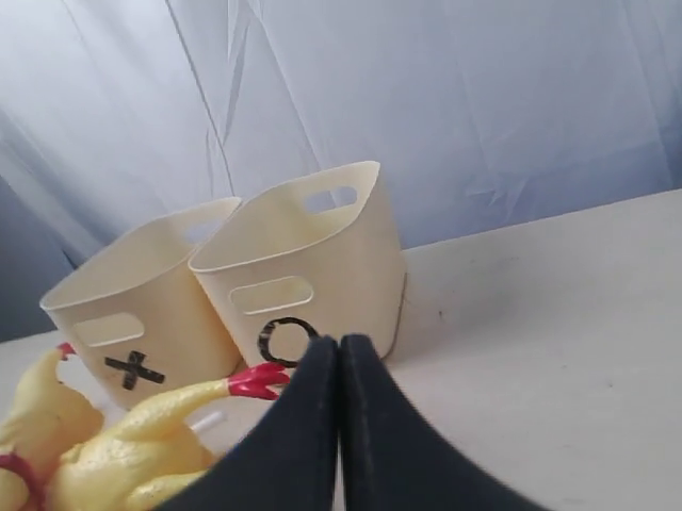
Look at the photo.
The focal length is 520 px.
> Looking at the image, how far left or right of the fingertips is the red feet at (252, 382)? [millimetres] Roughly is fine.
Left: 60mm
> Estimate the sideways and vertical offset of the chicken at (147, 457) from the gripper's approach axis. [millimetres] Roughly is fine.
Left: 137mm, then down: 216mm
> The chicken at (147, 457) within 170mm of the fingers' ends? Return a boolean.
False
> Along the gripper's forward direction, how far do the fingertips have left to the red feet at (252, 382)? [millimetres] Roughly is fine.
About 216mm
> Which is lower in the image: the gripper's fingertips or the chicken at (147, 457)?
The chicken at (147, 457)
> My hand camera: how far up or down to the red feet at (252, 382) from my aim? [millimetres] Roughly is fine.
Down: 161mm
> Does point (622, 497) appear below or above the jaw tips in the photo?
Below
